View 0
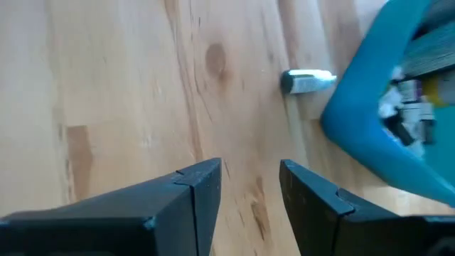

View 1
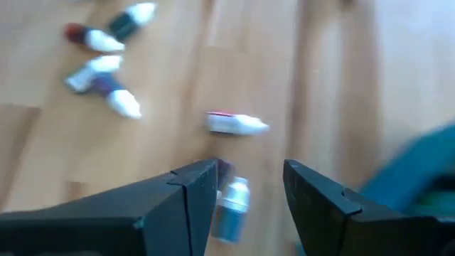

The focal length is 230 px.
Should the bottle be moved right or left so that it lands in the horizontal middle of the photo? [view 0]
Left
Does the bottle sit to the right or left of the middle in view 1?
Left
